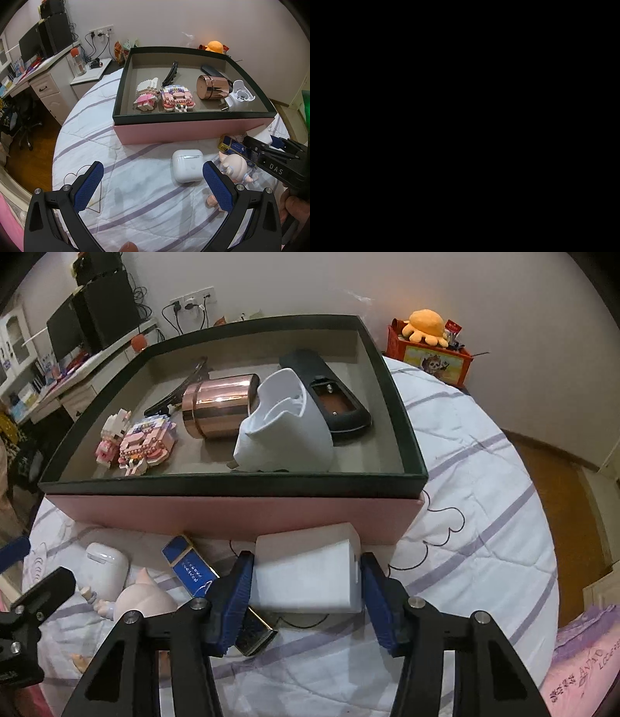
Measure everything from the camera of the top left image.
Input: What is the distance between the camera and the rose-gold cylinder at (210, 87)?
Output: Around 17.9cm
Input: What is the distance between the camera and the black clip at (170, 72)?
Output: Around 23.6cm
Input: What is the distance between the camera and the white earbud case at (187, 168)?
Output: Around 12.7cm
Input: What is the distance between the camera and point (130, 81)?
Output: Around 24.4cm
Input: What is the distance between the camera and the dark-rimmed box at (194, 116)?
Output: Around 12.7cm
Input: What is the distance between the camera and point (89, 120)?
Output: Around 19.0cm
